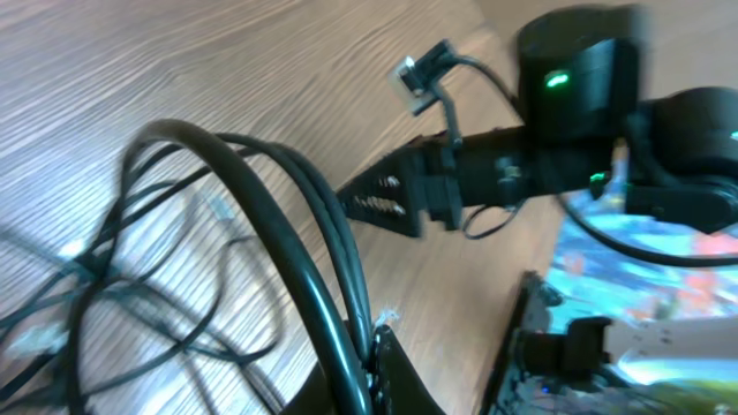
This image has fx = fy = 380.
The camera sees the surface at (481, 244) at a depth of 24.4 in.
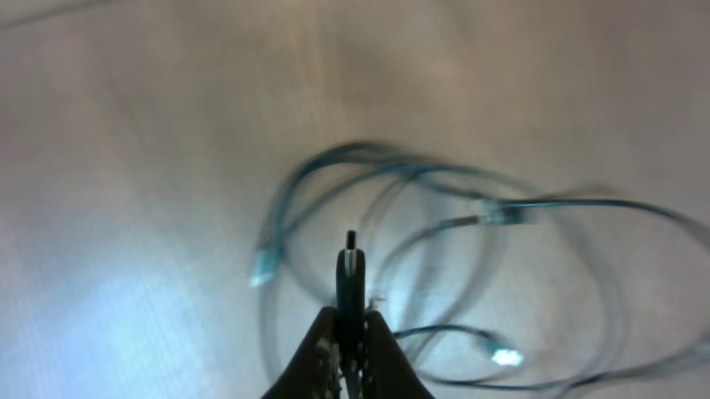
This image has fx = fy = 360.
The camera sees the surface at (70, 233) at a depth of 11.1 in.
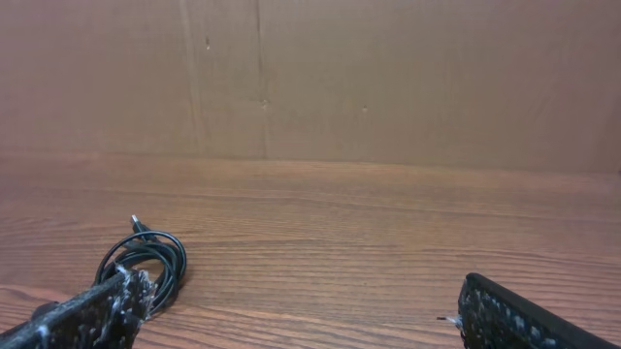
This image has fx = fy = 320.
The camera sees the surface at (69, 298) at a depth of 12.9 in.
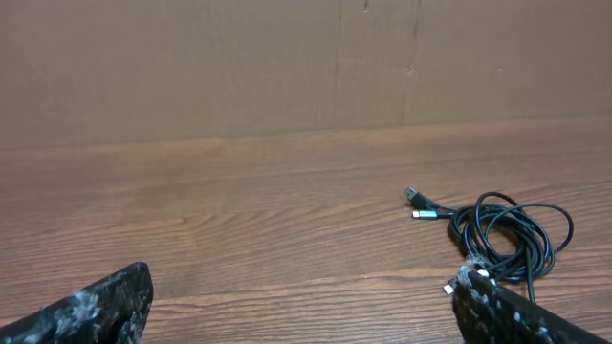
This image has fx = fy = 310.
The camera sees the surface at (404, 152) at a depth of 21.5 in.
